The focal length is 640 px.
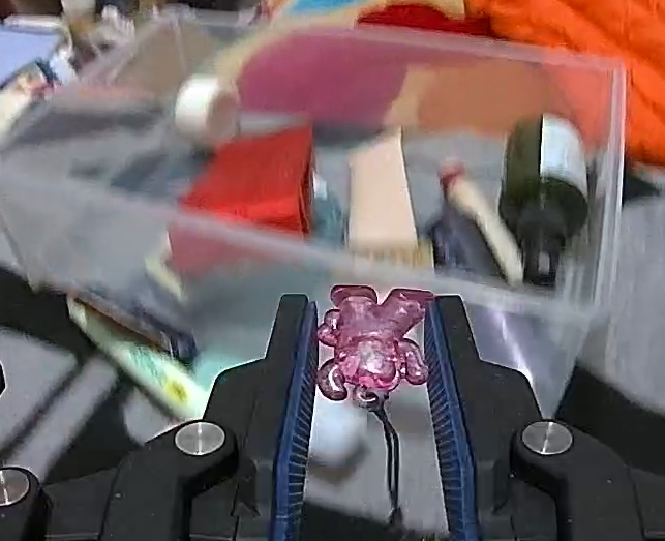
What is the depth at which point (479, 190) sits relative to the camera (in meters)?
0.323

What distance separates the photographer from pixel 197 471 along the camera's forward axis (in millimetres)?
76

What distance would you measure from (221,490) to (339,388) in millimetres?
48

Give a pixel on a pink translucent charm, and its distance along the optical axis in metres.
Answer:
[369, 337], 0.125 metres

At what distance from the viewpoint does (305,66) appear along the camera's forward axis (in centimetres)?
33.7

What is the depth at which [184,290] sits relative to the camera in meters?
0.248

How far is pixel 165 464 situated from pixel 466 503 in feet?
0.123

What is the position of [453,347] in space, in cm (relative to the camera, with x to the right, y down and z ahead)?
(2.0, 1.3, 10.4)

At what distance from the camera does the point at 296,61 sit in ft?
1.103

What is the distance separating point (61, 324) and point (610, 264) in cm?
23.6

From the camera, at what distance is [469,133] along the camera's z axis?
12.82 inches

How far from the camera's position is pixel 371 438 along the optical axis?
0.759 ft

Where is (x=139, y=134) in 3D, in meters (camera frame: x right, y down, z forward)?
(-0.111, -0.074, 0.347)

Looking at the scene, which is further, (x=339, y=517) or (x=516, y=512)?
(x=339, y=517)

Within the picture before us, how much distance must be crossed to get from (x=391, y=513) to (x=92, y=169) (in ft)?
0.746

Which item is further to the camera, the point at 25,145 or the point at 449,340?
the point at 25,145

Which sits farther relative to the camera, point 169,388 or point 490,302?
point 169,388

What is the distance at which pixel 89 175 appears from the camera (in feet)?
1.038
